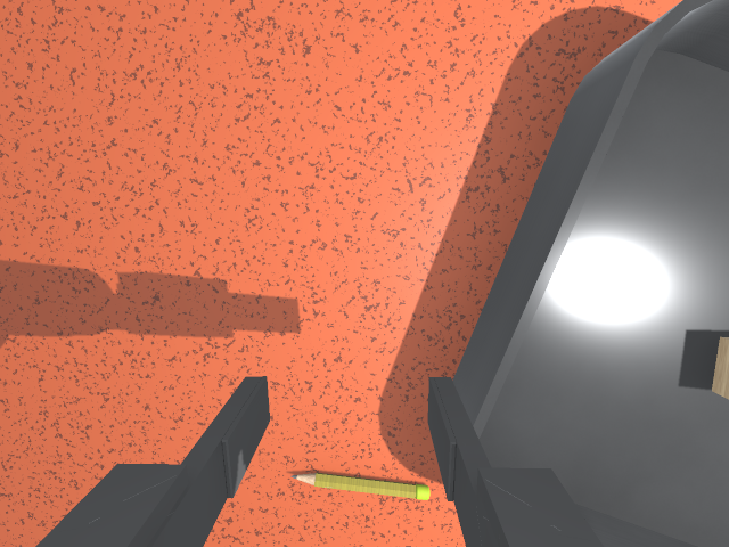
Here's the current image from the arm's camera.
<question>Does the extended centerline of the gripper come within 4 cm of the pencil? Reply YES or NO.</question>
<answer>NO.</answer>
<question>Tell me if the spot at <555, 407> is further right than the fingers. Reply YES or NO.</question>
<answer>YES.</answer>
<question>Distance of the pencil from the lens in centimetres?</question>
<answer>21.7 cm.</answer>
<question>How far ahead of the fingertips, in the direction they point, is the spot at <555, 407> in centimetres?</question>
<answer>7.5 cm.</answer>
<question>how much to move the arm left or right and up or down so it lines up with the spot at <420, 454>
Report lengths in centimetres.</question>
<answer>Right by 4.1 cm / down by 8.7 cm.</answer>
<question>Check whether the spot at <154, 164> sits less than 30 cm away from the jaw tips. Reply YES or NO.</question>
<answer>YES.</answer>
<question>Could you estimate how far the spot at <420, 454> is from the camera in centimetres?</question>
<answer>22.1 cm.</answer>
